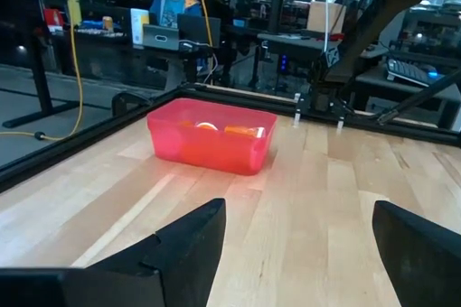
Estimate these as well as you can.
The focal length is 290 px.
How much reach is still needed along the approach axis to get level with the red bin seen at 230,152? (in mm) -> approx. 306 millimeters
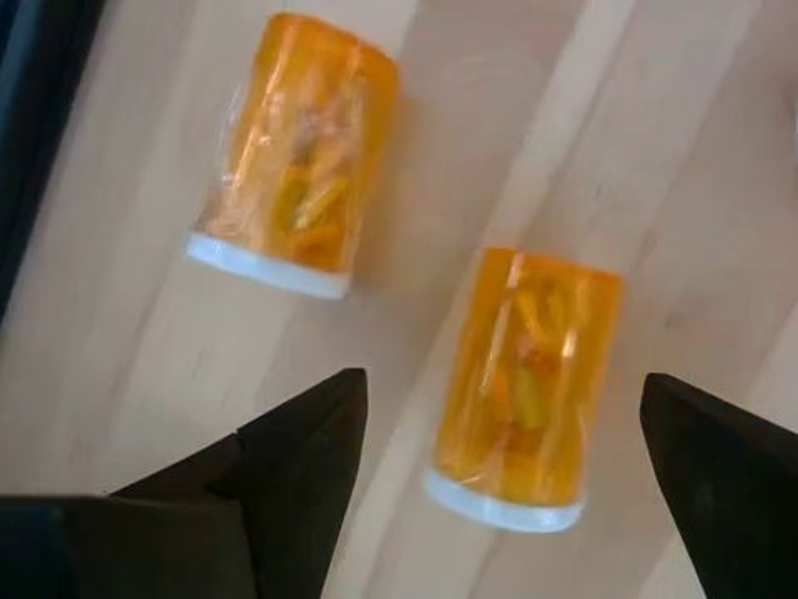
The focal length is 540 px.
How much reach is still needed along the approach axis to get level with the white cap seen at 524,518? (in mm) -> approx. 14 millimeters
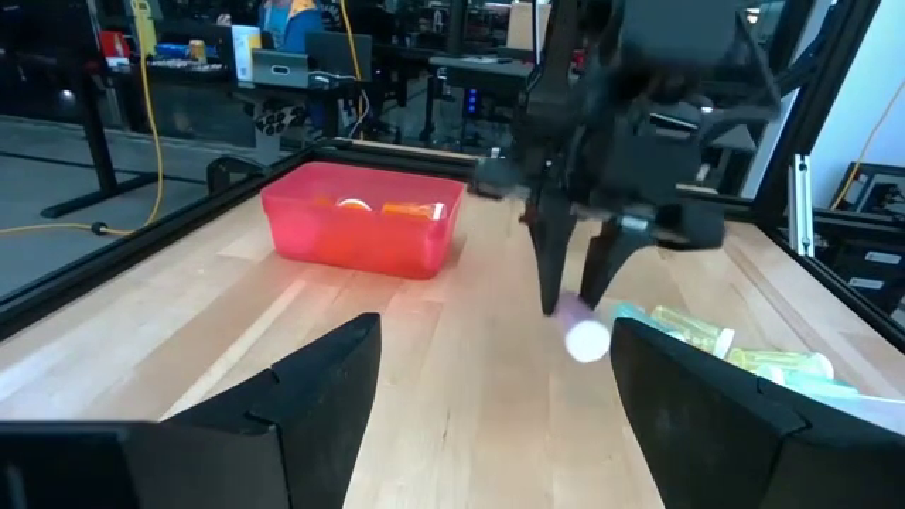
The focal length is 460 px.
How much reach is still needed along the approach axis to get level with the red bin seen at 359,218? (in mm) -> approx. 306 millimeters
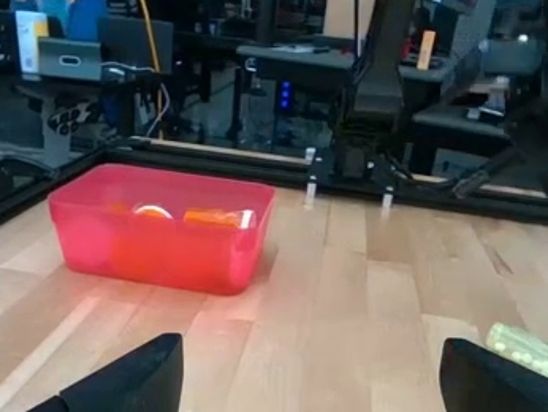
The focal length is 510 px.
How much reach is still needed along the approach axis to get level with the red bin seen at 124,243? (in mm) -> approx. 315 millimeters
